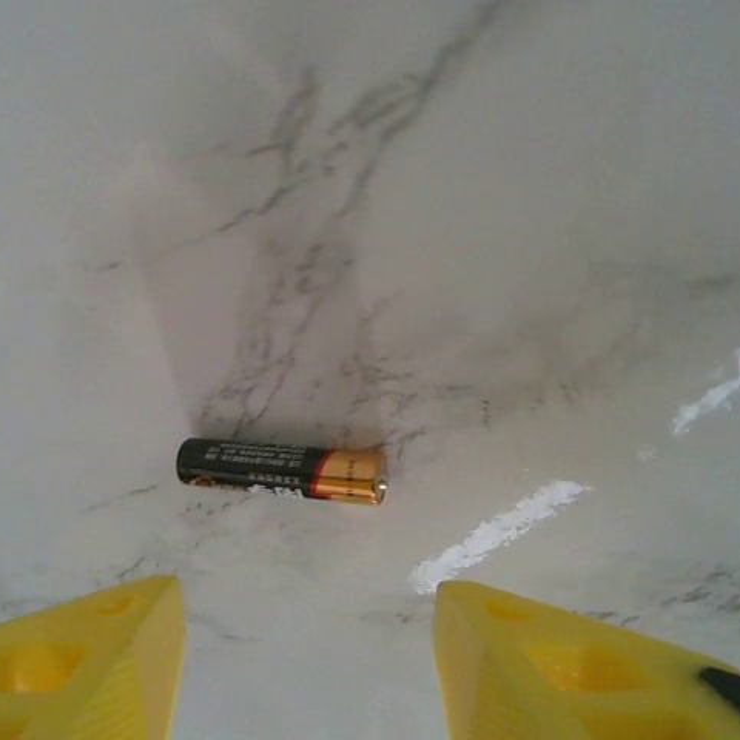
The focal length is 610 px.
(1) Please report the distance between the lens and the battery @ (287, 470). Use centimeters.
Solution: ~11.8 cm.
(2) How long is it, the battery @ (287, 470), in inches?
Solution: ~1.7 in.
